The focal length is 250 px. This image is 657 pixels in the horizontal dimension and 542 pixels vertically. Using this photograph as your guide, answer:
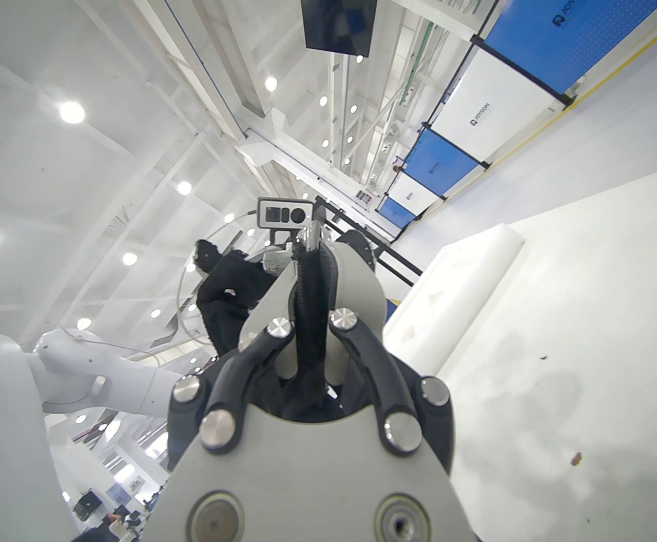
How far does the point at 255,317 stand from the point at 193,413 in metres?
0.034

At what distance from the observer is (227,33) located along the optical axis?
257.3 cm

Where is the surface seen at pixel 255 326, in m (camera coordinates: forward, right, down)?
(0.089, -0.023, 0.022)

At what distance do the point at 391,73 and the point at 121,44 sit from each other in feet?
15.630

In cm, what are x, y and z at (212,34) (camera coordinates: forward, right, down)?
(265.0, -119.8, -265.4)

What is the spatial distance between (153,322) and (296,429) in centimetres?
599.1

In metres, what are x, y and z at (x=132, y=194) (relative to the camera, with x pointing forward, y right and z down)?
(3.072, -2.348, -0.905)

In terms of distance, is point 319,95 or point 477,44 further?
point 319,95

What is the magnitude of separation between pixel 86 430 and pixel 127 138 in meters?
4.695

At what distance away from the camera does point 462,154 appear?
3135 millimetres

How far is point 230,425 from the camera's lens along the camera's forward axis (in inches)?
2.30

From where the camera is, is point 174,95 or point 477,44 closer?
point 477,44

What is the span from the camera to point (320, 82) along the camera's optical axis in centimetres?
444.3

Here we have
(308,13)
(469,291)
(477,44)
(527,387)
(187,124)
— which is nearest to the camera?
(527,387)

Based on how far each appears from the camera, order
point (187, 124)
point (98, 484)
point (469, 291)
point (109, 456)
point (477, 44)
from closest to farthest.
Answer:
point (469, 291) < point (477, 44) < point (187, 124) < point (98, 484) < point (109, 456)

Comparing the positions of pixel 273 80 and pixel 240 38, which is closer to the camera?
pixel 240 38

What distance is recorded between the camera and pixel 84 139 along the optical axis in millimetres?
2313

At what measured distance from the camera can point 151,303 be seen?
4.587m

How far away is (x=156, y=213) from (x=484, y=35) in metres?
4.520

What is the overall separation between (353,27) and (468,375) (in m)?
3.577

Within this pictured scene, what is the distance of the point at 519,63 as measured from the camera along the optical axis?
2.214m

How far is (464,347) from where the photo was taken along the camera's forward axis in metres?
0.350

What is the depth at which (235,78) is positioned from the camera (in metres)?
3.243
